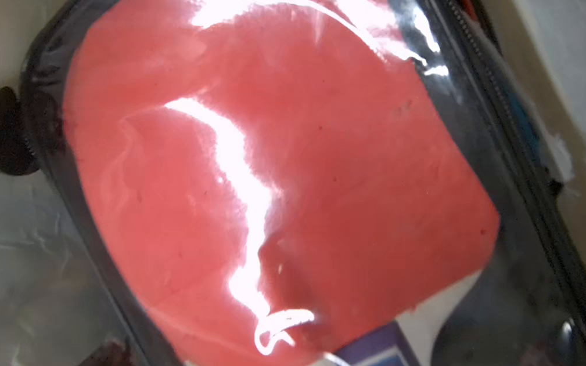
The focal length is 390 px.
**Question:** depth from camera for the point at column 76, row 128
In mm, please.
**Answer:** 159mm

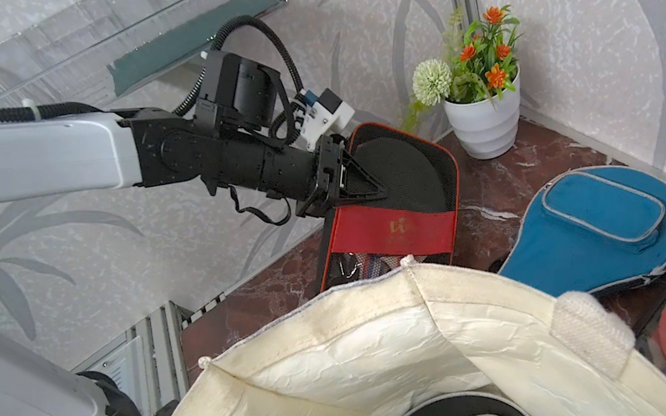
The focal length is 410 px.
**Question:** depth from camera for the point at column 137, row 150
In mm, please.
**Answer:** 406mm

